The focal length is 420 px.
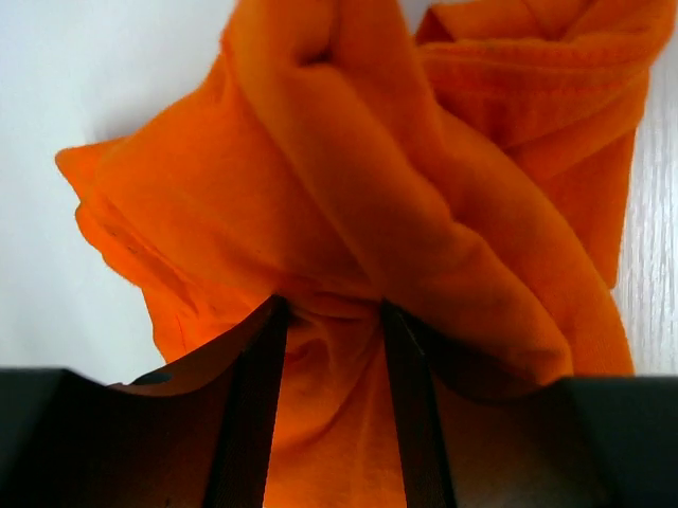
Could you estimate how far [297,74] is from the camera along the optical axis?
11.1cm

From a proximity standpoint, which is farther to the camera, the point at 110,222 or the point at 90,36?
the point at 90,36

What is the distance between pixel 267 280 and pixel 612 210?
10.5 centimetres

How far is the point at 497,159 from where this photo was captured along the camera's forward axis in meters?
0.110

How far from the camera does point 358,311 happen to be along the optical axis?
135mm

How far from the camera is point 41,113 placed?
20.2cm

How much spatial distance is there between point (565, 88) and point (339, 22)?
0.197 feet

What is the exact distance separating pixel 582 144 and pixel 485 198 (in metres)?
0.029

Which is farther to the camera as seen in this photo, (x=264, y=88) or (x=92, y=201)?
(x=92, y=201)

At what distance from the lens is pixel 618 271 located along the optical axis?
125mm

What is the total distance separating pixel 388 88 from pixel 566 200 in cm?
5.9

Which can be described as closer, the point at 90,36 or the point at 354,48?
the point at 354,48

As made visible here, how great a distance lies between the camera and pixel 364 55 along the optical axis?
111 millimetres

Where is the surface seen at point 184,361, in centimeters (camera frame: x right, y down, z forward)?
(-3.3, 2.3, 8.7)

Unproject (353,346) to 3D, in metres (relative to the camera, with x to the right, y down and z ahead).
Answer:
(0.004, 0.031, 0.139)

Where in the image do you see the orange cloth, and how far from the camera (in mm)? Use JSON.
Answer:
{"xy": [319, 180], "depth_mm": 117}

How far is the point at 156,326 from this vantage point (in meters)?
0.198

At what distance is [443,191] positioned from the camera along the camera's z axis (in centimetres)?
11.2
